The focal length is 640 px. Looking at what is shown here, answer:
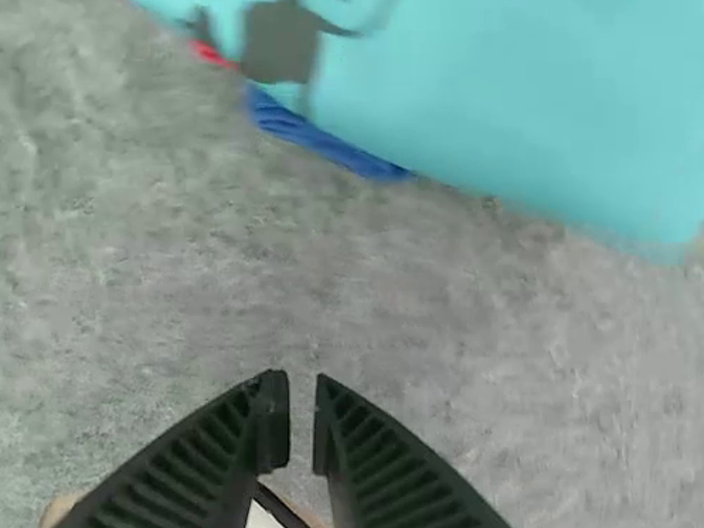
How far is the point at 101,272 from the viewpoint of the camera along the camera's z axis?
8.73 inches

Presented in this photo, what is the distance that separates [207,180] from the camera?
0.715 feet

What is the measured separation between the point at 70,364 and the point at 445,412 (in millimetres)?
141

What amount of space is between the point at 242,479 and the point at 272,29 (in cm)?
10.3

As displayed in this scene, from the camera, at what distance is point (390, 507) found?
0.310 ft

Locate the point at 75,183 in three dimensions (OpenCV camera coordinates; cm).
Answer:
(-9.4, -2.7, 21.4)

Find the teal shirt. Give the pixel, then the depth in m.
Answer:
(520,75), 0.153 m

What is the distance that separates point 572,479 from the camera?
0.255 meters

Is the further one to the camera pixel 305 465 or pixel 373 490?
pixel 305 465

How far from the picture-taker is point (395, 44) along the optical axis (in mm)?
154

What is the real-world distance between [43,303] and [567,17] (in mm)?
187

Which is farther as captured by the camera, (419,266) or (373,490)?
(419,266)

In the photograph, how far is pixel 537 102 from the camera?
154 mm

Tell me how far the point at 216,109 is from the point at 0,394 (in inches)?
5.15

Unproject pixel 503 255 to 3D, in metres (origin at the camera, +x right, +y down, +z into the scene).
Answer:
(0.054, -0.003, 0.232)

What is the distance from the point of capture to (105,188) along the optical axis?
21.5 cm

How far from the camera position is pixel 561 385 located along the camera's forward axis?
245 mm

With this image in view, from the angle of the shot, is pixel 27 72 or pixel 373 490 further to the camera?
pixel 27 72
